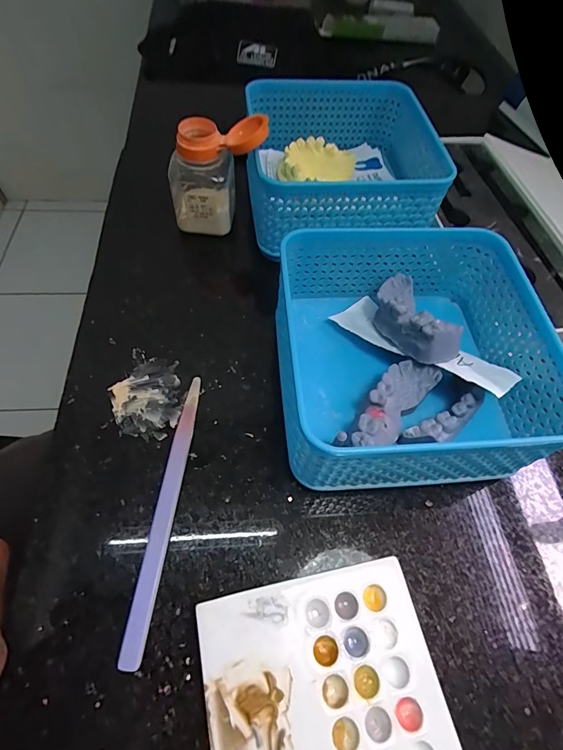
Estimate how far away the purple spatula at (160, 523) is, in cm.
19.9
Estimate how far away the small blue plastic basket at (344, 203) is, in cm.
29.1
